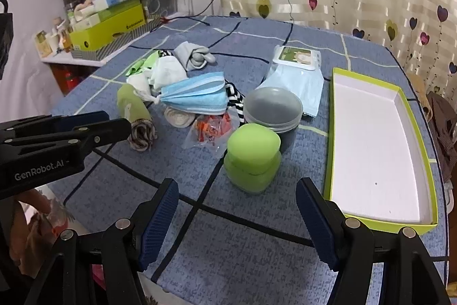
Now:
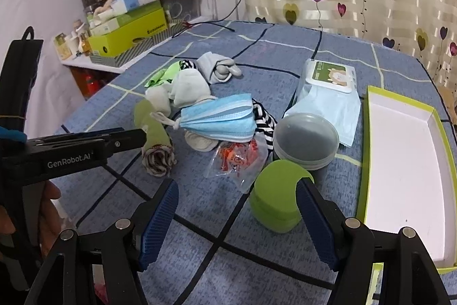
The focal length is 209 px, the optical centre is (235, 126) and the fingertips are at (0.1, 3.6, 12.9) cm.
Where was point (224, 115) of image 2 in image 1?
[199, 90]
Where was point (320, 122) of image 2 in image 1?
[285, 94]
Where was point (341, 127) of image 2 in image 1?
[306, 100]
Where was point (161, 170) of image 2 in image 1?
[143, 144]
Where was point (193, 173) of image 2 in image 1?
[173, 146]
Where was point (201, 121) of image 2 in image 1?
[179, 95]
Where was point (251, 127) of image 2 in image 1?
[224, 101]
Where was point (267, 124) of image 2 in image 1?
[239, 101]
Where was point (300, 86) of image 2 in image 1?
[269, 68]
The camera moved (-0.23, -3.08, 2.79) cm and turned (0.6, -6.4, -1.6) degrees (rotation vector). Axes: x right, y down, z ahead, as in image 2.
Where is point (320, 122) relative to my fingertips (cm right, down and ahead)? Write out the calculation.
Same point in image 1: (285, 94)
Lens distortion: small
With the camera's turn undone = (285, 94) rotated by (-0.6, 6.4, 1.6) degrees = (311, 97)
Disparity in y = 97 - 122 = -25 px
Pixels from centre = 97 - 126 = -29 px
Depth = (focal length * move down - pixels from centre * move ahead) / disparity = (209 * (-3.08) - (-29) * 2.79) / (-25) = (-643.72 - (-80.91)) / (-25) = -562.81 / (-25) = 22.5 cm
Right of the camera: about 9.6 cm
Down from the camera: about -0.4 cm
Offset = (right, down, depth) - fingertips = (9.6, -0.4, 22.5) - (0.1, 3.6, 12.9) = (9.5, -4.0, 9.6) cm
Between the fingers? no
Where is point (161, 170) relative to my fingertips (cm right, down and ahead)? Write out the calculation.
Same point in image 1: (143, 144)
Lens distortion: small
With the camera's turn undone = (143, 144) rotated by (-0.6, 6.4, 1.6) degrees = (169, 143)
Disparity in y = 143 - 170 = -27 px
Pixels from centre = 143 - 126 = 17 px
Depth = (focal length * move down - pixels from centre * move ahead) / disparity = (209 * (-3.08) - 17 * 2.79) / (-27) = (-643.72 - 47.43) / (-27) = -691.15 / (-27) = 25.6 cm
Right of the camera: about -9.6 cm
Down from the camera: about 5.7 cm
Offset = (right, down, depth) - fingertips = (-9.6, 5.7, 25.6) - (0.1, 3.6, 12.9) = (-9.7, 2.1, 12.7) cm
Between the fingers? no
